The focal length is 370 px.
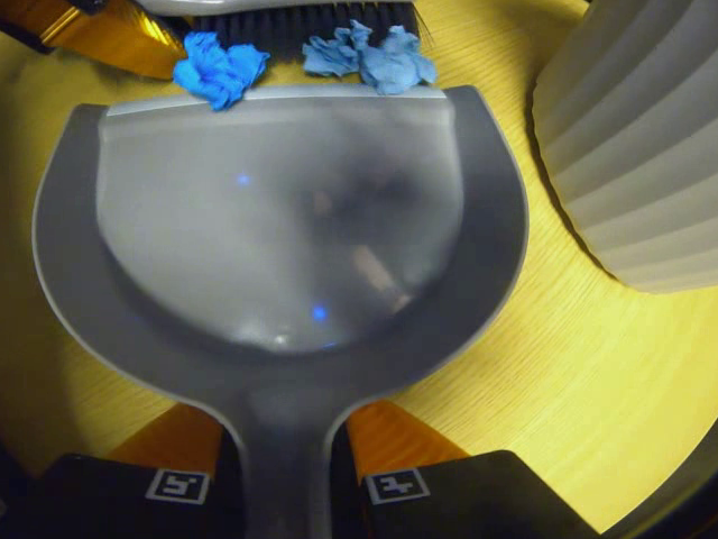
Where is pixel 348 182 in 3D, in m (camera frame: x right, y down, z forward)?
(-0.004, -0.046, 0.162)

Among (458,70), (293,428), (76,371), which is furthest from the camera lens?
(458,70)

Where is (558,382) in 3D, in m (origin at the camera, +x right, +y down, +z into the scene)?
(0.117, 0.075, 0.174)

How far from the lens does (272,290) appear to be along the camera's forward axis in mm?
152

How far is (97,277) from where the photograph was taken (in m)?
0.12

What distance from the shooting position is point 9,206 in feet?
0.45

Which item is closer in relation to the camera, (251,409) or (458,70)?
(251,409)

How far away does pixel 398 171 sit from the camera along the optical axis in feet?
0.54

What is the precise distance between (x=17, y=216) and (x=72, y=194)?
7.8 cm

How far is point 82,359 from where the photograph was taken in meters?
0.14

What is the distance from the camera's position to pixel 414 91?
163 millimetres

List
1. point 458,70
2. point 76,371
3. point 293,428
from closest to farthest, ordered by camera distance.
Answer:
point 293,428
point 76,371
point 458,70

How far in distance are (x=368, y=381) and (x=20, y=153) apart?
25.4 cm

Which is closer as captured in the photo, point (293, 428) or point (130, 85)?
point (293, 428)

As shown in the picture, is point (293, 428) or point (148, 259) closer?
point (293, 428)

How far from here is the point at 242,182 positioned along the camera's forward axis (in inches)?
6.08

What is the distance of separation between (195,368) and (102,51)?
17.3 cm

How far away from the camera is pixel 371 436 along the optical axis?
0.339 feet

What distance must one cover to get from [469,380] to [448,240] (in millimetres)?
79

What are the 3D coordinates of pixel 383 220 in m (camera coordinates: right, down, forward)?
(0.011, -0.025, 0.163)

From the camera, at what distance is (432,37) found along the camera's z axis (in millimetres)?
197

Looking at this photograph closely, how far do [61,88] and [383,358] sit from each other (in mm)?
272

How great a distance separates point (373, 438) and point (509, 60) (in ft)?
0.90
